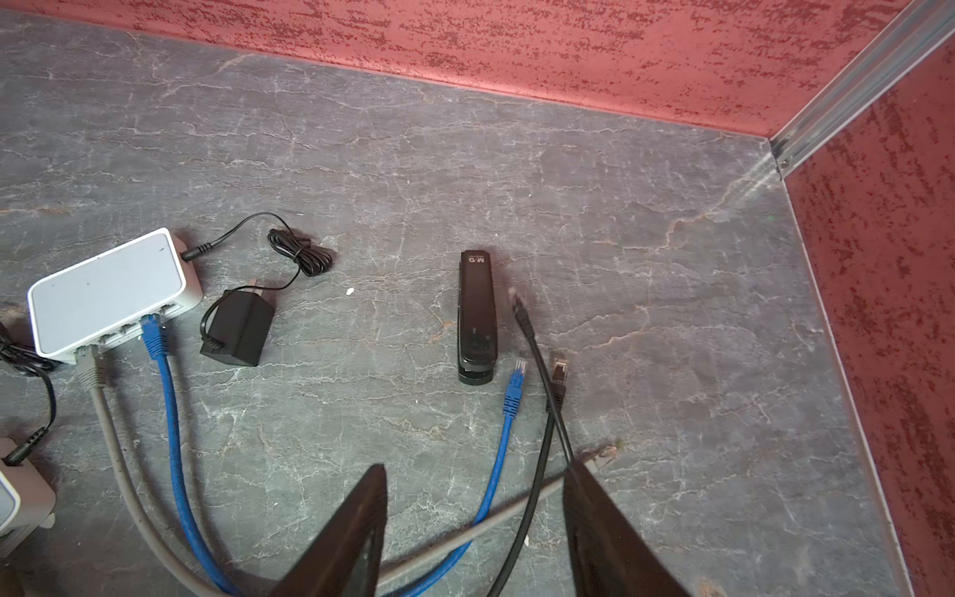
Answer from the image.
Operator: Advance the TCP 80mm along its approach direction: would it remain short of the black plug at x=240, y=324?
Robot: Yep.
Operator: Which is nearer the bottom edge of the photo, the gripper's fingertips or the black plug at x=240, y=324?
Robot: The gripper's fingertips.
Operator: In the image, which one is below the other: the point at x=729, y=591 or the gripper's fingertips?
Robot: The point at x=729, y=591.
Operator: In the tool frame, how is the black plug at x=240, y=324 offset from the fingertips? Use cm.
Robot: left 17.1, down 4.8 and forward 15.4
